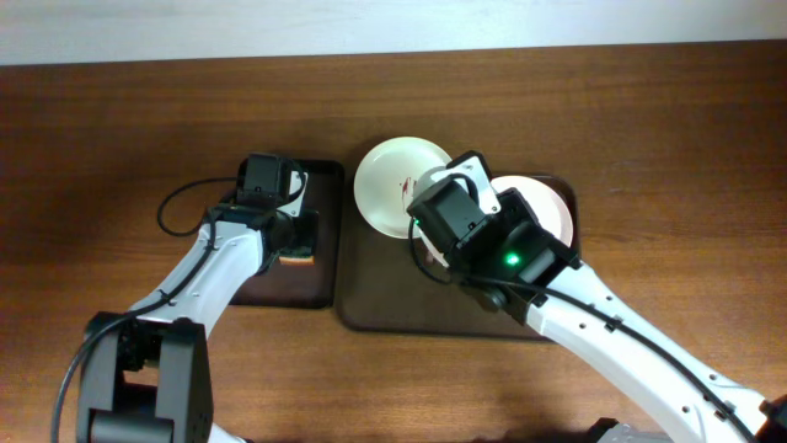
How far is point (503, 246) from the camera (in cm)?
51.4
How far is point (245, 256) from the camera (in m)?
0.600
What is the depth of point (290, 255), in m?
0.821
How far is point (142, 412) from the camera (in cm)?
45.7
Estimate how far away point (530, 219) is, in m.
0.644
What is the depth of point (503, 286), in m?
0.492
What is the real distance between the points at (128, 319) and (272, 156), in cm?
29.8
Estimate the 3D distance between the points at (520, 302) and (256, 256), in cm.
29.7
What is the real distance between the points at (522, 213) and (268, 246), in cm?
29.9
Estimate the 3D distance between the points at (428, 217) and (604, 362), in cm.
20.8
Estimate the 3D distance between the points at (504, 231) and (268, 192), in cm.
30.7
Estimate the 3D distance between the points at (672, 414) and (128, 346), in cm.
44.5
